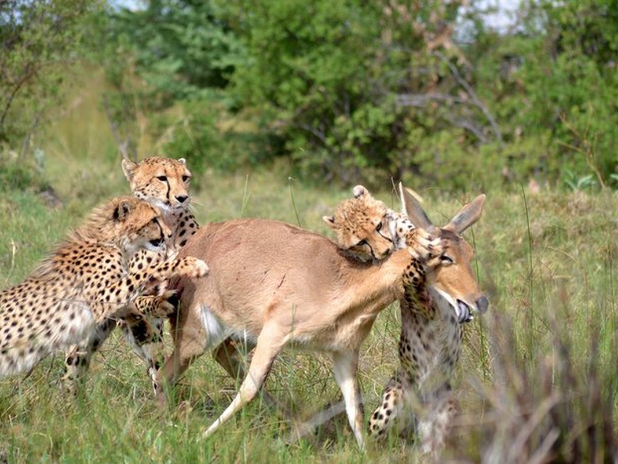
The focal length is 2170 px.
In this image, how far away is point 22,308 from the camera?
425 inches

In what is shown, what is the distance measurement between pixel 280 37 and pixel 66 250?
52.2 ft

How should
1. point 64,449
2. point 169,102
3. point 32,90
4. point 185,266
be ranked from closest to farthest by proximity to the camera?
point 64,449
point 185,266
point 32,90
point 169,102

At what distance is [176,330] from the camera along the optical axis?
10.4m

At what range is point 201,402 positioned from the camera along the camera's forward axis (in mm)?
10772

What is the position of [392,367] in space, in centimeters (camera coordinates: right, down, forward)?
(44, 72, 1152)

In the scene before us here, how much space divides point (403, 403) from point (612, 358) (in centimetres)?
208

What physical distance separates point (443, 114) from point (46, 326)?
17.3m

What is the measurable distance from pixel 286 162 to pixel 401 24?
3.35 m

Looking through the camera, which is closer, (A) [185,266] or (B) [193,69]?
(A) [185,266]

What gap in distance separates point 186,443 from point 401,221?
82.9 inches

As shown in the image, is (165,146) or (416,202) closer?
(416,202)

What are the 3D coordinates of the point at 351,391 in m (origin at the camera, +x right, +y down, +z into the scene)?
(0.20, 0.74, 10.02)

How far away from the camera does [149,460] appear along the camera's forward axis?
857 centimetres

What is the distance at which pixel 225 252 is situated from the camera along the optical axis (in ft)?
35.3

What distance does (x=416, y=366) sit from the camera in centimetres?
1034

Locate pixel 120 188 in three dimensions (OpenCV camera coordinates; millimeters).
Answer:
(-1944, -446, 22416)

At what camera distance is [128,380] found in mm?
11083

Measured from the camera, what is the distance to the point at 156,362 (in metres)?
11.0

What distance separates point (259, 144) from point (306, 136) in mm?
1128

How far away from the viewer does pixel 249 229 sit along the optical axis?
10.8 metres

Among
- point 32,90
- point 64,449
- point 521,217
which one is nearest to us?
point 64,449

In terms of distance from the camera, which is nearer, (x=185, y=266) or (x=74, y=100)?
(x=185, y=266)
